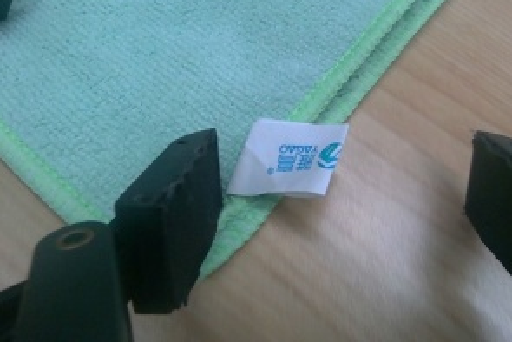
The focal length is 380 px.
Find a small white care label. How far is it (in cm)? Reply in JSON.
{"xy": [290, 155], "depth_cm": 9.0}
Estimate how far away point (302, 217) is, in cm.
10.6
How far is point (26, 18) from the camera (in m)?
0.118
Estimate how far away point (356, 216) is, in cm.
10.7
